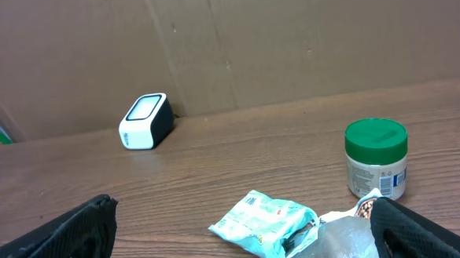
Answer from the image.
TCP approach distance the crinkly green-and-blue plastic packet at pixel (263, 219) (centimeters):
14
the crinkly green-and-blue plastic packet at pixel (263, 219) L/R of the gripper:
right
